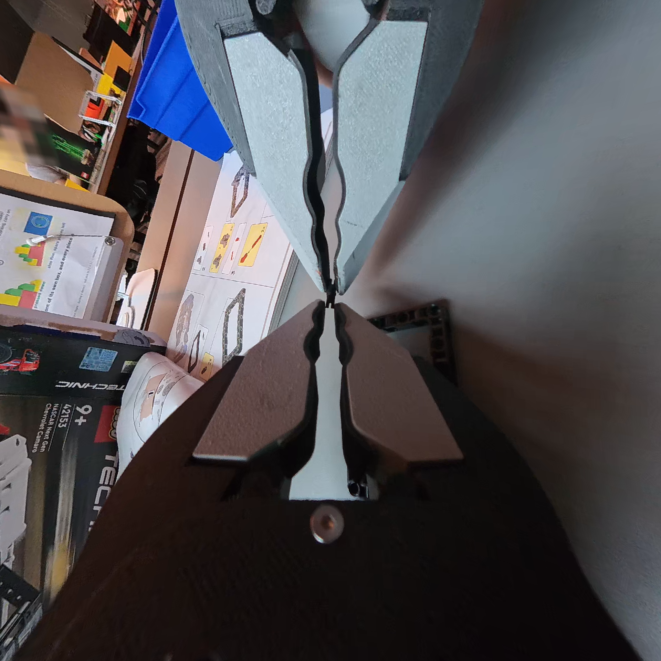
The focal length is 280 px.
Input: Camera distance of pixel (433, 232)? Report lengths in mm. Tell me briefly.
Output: The depth is 145 millimeters.
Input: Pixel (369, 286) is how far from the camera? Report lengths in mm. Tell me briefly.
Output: Maybe 164 millimeters.
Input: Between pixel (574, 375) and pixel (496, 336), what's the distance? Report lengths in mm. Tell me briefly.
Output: It comes to 28 millimeters.
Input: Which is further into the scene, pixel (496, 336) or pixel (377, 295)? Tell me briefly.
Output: Pixel (377, 295) is more distant.
